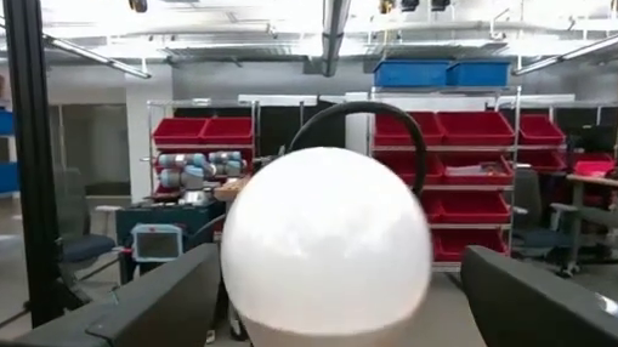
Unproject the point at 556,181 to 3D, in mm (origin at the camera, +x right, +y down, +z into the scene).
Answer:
(2227, 74, 3522)

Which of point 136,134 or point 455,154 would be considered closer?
point 455,154

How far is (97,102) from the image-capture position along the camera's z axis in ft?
15.861

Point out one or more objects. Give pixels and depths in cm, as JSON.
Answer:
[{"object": "globe", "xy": [327, 244], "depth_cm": 10.3}]

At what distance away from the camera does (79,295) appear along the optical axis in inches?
22.86

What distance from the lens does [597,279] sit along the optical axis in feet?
10.687

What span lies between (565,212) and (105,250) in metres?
3.851

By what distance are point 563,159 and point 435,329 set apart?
2206 millimetres

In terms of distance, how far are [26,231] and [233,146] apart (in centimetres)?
336.4

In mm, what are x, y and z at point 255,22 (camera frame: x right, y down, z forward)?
(-592, -1668, 4402)

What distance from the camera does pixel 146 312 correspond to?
65 millimetres

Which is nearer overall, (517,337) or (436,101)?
(517,337)

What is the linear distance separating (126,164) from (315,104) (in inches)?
98.70

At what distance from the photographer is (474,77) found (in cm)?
317.0

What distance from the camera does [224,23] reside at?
4.365 metres

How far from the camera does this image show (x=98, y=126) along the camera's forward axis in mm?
4831

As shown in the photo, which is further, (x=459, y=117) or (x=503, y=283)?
(x=459, y=117)

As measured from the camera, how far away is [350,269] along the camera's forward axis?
10.2 centimetres
